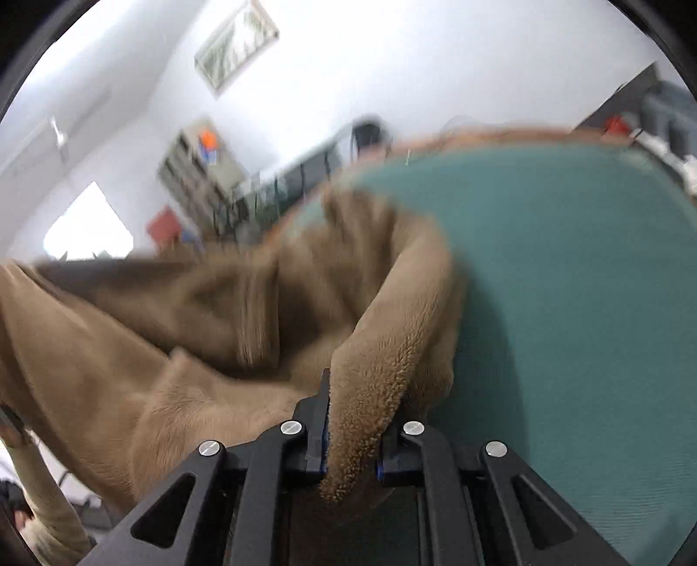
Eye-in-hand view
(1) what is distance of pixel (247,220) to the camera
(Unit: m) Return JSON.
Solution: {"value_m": 2.61}
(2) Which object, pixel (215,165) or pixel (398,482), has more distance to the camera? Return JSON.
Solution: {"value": "pixel (215,165)"}
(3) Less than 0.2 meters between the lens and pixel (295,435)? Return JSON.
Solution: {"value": true}
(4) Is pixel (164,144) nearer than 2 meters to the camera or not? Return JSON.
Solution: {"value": false}
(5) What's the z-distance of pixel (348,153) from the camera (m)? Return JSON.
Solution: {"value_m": 2.15}
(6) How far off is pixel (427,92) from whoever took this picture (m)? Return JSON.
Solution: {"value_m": 1.41}
